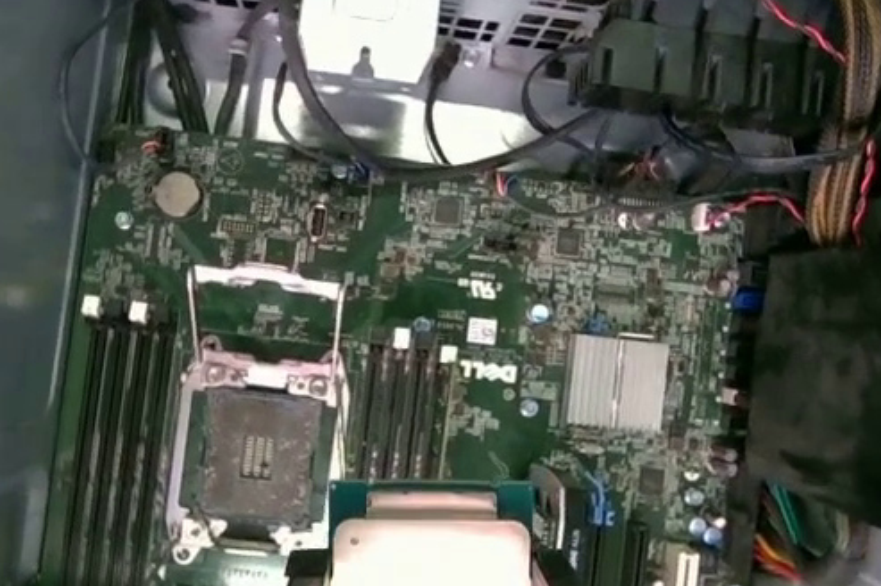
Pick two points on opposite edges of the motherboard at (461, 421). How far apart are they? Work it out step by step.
Physical size ~ 30.2 cm
Edges: (65, 377), (717, 450)
Size in pixels = sqrt((717 - 65)**2 + (450 - 377)**2) = 656 px
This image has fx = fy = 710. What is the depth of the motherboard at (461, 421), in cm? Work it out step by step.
Depth = focal length * physical size / size in pixels = 710 * 30.2 / 656 = 32.7 cm
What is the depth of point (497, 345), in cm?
32.9
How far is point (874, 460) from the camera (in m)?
0.237
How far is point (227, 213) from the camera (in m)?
0.325
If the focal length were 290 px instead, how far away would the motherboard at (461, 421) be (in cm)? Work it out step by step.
Depth = focal length * physical size / size in pixels = 290 * 30.2 / 656 = 13.4 cm
